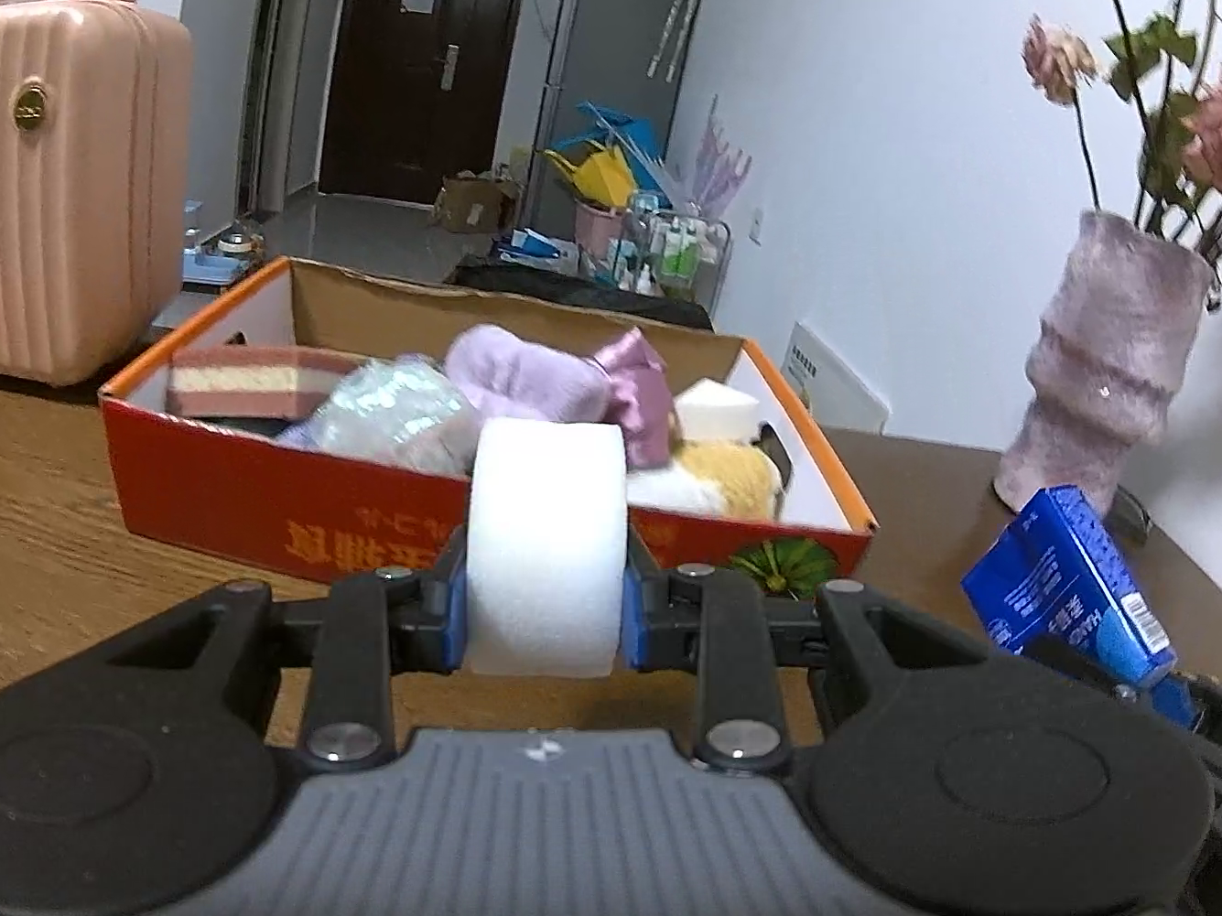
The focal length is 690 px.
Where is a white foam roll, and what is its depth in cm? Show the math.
Location: (547, 499)
Endpoints: (537, 674), (554, 423)
Size in pixels = √((554 - 537)² + (674 - 423)²) = 252 px
Real size ≈ 5.1 cm
Depth = focal length · real size / size in pixels = 690 · 5.1 / 252 = 14.0 cm
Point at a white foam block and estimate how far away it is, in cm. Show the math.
Location: (715, 412)
Endpoints: (675, 410), (759, 410)
Size in pixels = 759 - 675 = 84 px
Real size ≈ 4.3 cm
Depth = focal length · real size / size in pixels = 690 · 4.3 / 84 = 35.3 cm
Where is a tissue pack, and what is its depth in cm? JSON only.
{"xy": [1055, 573], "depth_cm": 16.5}
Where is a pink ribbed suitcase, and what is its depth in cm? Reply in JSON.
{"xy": [3, 140], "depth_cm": 27.2}
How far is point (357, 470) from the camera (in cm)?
24.2
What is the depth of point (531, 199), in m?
2.958
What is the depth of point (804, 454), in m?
0.336
